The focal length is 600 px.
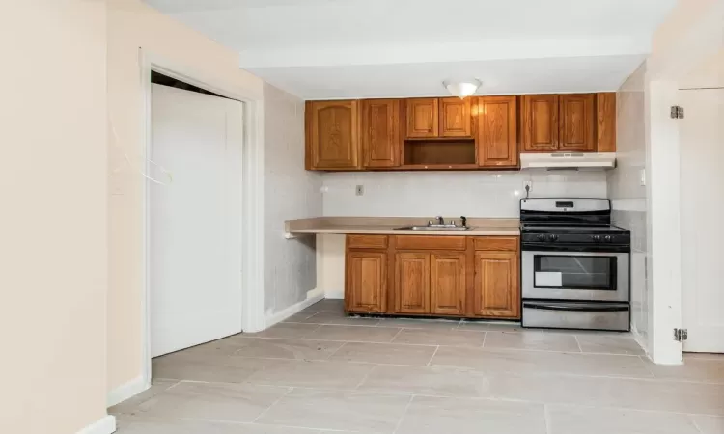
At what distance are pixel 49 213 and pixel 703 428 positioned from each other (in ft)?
9.53

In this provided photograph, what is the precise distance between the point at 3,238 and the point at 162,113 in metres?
1.93

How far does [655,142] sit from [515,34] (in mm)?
1122

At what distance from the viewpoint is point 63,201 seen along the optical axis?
2418 mm

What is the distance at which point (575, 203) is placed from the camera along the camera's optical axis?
5.37 metres

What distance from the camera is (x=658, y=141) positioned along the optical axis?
379 centimetres

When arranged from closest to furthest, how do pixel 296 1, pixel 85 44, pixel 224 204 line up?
pixel 85 44
pixel 296 1
pixel 224 204

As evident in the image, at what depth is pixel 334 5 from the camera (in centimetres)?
340

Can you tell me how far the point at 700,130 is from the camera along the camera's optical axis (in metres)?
4.07

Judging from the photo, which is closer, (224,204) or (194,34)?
(194,34)

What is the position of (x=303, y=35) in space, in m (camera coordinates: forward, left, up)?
(3.99, 0.39, 1.20)

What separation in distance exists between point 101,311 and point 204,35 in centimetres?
205

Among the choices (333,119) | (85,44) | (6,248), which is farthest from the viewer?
(333,119)

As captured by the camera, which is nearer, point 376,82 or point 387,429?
point 387,429

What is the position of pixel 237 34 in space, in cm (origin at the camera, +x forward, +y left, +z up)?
(395, 81, 120)

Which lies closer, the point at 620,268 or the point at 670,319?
the point at 670,319

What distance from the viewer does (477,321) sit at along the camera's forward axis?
203 inches

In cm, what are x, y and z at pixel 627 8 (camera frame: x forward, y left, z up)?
(337, -148, 117)

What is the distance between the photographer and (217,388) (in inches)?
130

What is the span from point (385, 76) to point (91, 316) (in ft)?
9.55

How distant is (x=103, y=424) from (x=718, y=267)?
3.81m

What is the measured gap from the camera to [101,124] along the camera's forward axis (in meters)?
2.65

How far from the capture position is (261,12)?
3549 millimetres
